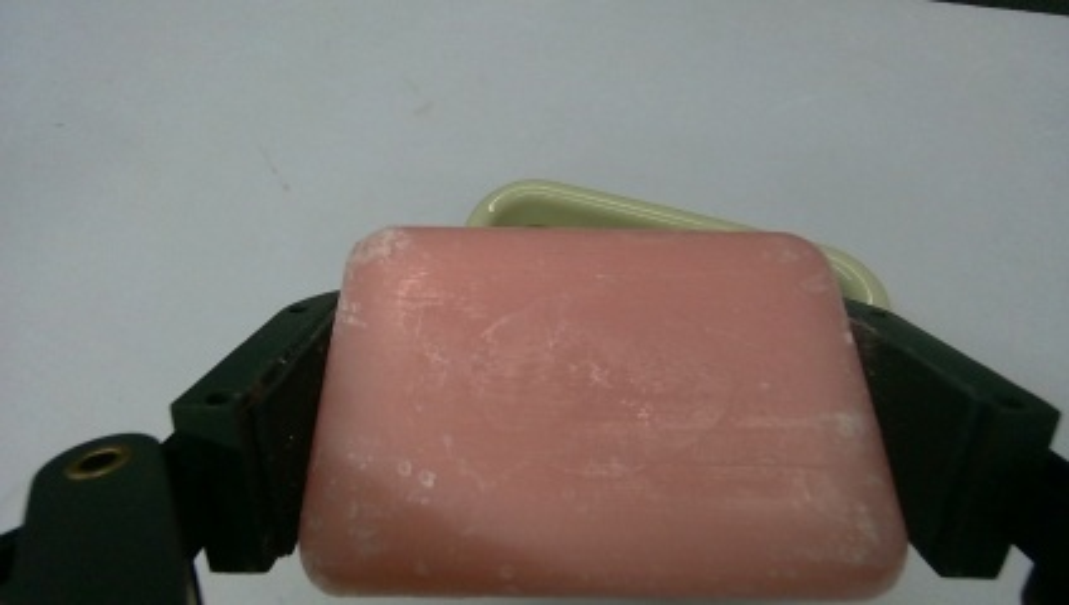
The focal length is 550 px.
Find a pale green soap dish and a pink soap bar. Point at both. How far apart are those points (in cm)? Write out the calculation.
Pale green soap dish: pixel (528, 202), depth ≈ 17.8 cm
Pink soap bar: pixel (598, 432), depth ≈ 6.7 cm
Gap across the image ≈ 4.9 cm
Depth gap = 17.8 − 6.7 = 11.1 cm
Total distance = √(gap across the image² + depth gap²) = √(4.9² + 11.1²) = 12.1 cm
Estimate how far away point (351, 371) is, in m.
0.072
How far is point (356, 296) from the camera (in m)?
0.077
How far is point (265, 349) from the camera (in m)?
0.075
